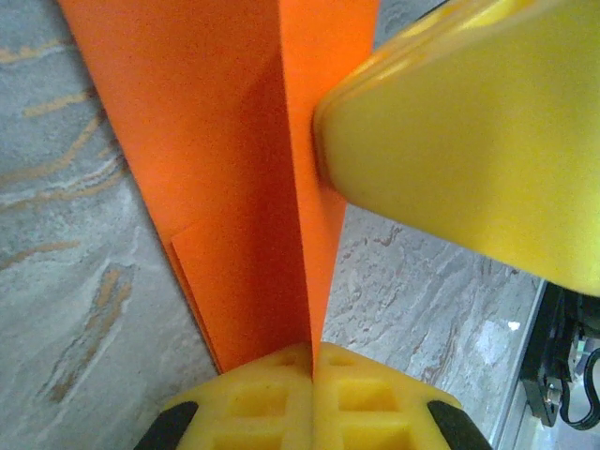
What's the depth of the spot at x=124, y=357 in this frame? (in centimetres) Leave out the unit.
6.7
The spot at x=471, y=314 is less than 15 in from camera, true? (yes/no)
yes
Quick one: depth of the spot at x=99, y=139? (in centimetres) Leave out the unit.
6.3
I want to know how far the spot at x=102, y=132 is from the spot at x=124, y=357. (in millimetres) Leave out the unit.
40
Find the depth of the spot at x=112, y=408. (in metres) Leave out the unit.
0.065
